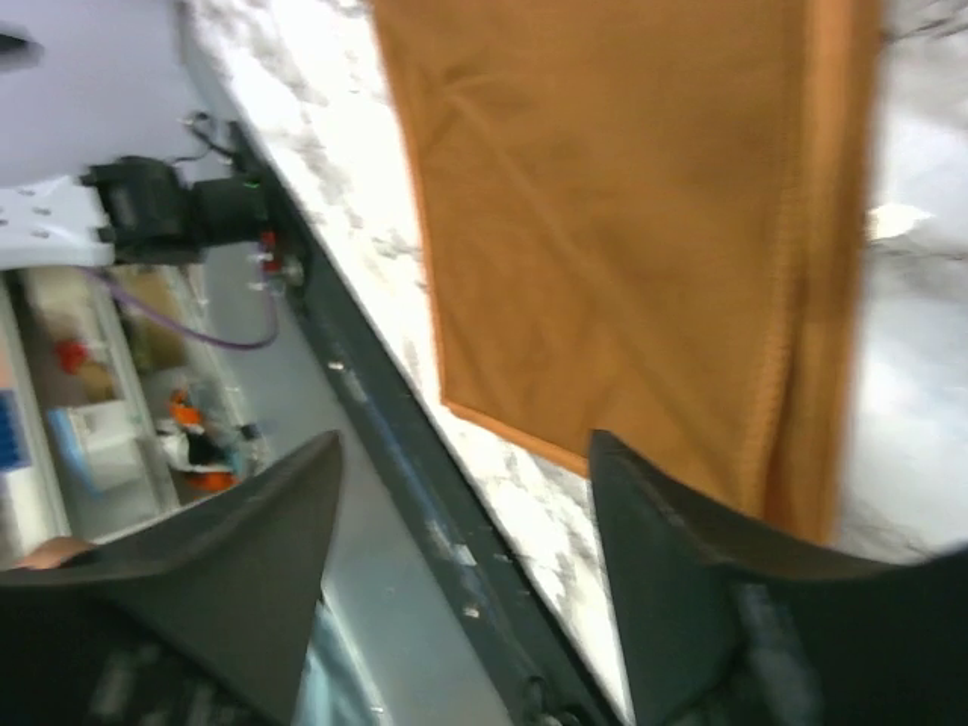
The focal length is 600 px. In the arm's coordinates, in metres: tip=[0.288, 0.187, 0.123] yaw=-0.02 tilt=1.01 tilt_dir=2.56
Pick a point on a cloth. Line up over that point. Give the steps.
Cloth: pixel (640, 173)
Going straight down, the gripper lands at: (714, 348)
Gap right in the picture ≈ -0.039 m
Gap up in the picture ≈ 0.056 m
Picture right, in the arm's axes = (cos(yaw), sin(yaw)) = (cos(-0.02), sin(-0.02)) = (1.000, -0.020)
Picture up, in the arm's axes = (-sin(yaw), cos(yaw)) = (0.020, 1.000)
Move = gap right × picture right + gap up × picture up = -0.039 × (1.000, -0.020) + 0.056 × (0.020, 1.000) = (-0.038, 0.057) m
Goal = tip + move = (0.288, 0.187) + (-0.038, 0.057) = (0.250, 0.244) m
Length of the move = √((-0.038)² + 0.057²) = 0.069 m
Lined up to begin with (within 0.02 m)? 0.069 ≥ 0.02, so no
